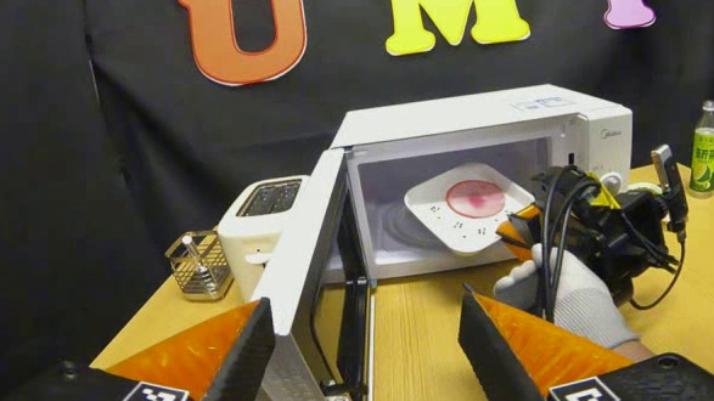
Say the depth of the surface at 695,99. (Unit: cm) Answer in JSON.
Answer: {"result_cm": 71.2}
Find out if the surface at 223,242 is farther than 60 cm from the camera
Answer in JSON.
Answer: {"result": false}
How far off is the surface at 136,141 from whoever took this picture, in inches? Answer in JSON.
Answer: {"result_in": 31.3}
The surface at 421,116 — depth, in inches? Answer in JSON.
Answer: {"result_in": 21.6}
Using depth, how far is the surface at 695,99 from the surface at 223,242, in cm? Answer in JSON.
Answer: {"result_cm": 114.8}
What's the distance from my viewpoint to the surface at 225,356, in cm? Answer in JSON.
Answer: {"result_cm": 11.4}
